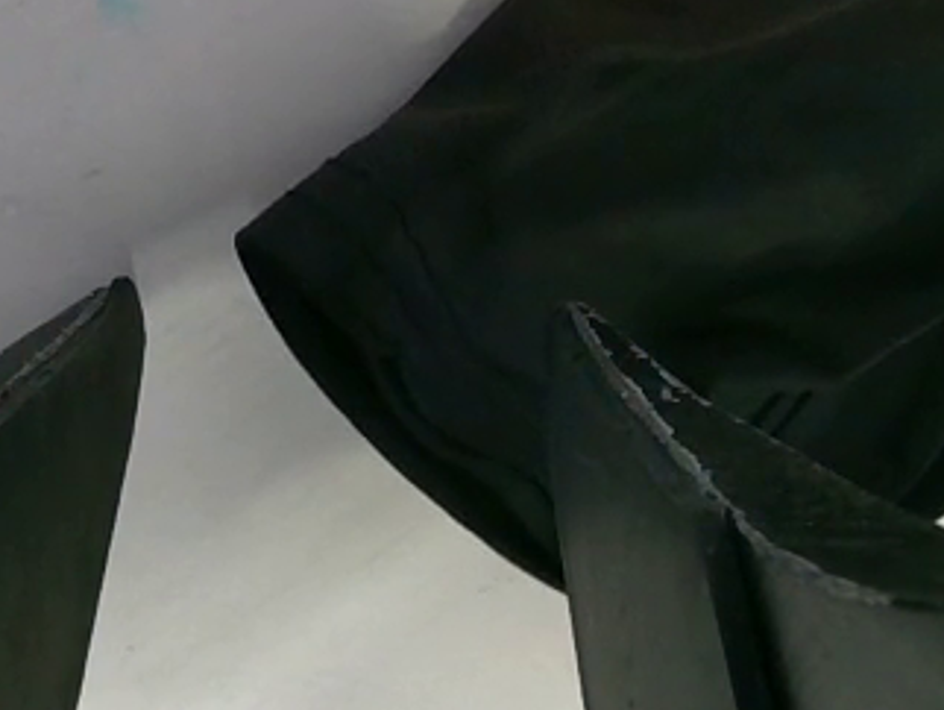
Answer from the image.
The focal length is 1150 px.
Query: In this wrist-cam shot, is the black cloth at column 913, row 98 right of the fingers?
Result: Yes
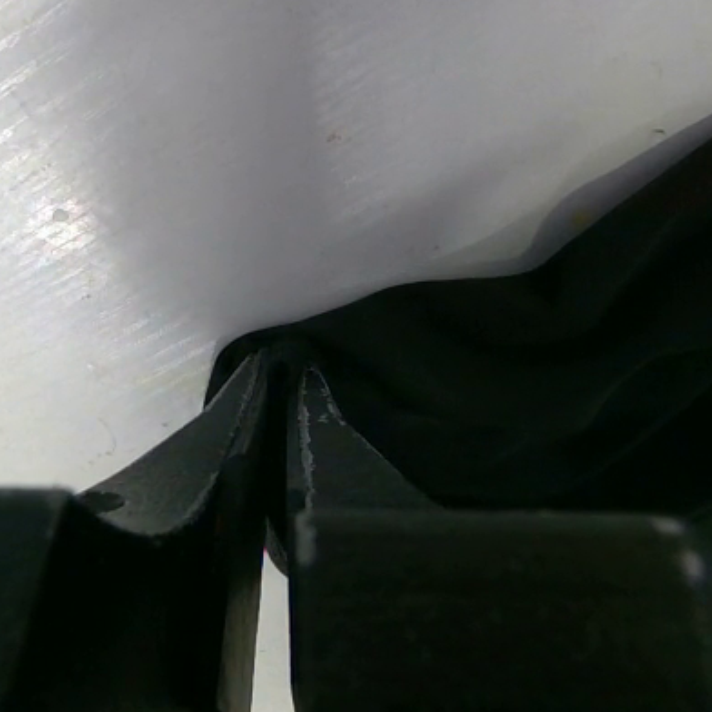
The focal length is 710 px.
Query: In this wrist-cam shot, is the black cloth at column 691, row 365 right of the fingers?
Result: Yes
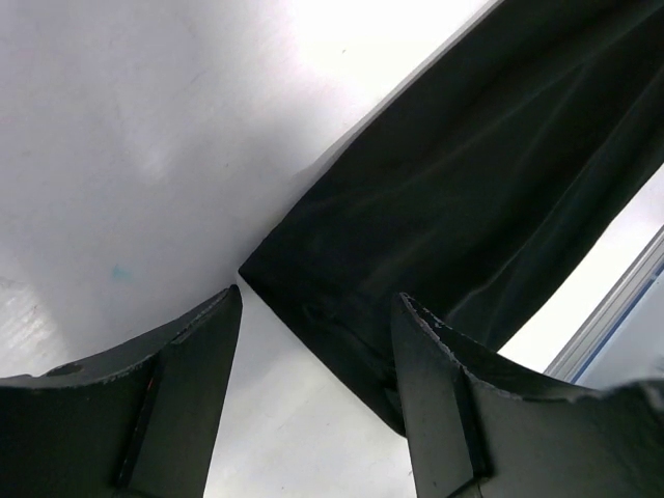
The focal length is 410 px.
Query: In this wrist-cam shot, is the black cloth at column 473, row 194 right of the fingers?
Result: Yes
